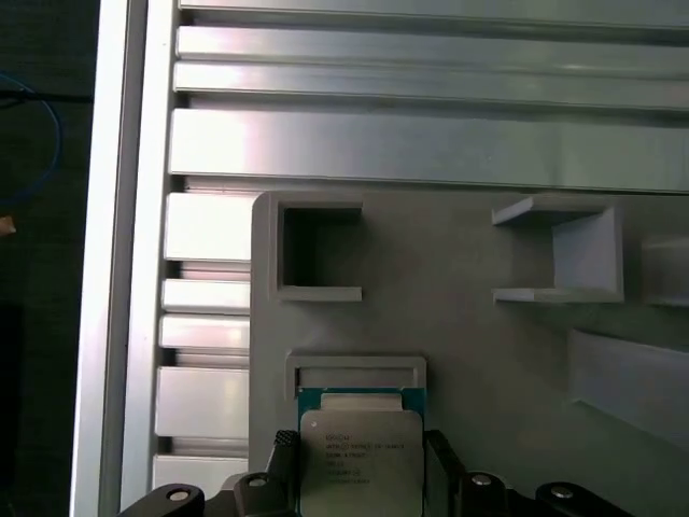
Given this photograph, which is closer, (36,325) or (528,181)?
(528,181)

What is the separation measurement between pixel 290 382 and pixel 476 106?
0.497 feet

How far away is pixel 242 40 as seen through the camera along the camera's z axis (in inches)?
7.86

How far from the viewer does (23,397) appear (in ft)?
3.327

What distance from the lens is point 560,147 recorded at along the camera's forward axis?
19.8 cm

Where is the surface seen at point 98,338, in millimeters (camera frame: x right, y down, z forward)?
(-112, 34, 191)

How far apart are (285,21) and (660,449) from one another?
0.854ft

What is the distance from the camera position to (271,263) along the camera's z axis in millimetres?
148

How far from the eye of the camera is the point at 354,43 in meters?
0.199

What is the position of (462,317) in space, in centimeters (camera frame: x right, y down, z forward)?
(5.2, 2.4, 18.8)

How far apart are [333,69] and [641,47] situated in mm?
147

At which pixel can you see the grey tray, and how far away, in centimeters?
[474,357], 18.7 centimeters

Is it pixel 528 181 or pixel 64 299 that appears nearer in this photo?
pixel 528 181

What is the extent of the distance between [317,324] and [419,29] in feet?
0.482

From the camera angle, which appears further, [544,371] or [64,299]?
[64,299]

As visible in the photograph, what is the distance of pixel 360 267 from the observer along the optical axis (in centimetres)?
18.8

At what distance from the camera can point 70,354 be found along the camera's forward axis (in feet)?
3.345

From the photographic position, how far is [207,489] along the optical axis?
0.623ft

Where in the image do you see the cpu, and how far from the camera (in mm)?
(361,453), 140 mm
